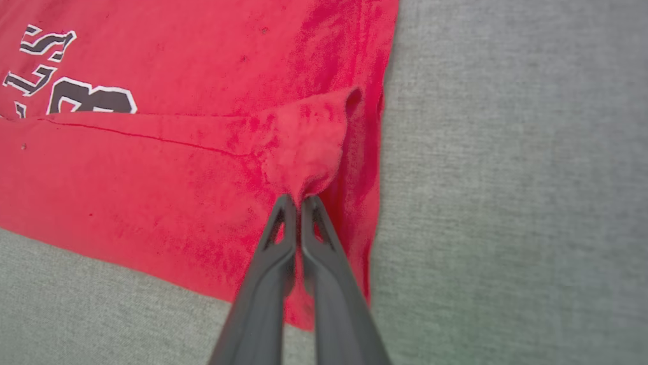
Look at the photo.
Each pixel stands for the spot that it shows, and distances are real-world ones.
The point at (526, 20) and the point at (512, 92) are 3.4 cm apart.
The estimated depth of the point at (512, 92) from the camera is 12.8 cm.
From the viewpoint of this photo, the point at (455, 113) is 13.0 cm away.
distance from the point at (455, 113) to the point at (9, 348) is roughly 27.4 cm
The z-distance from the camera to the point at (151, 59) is 17.6 cm.
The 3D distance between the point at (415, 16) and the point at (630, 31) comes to 8.2 cm.
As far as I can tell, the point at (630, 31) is 12.5 cm from the camera.
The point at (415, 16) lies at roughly 14.6 cm from the camera.
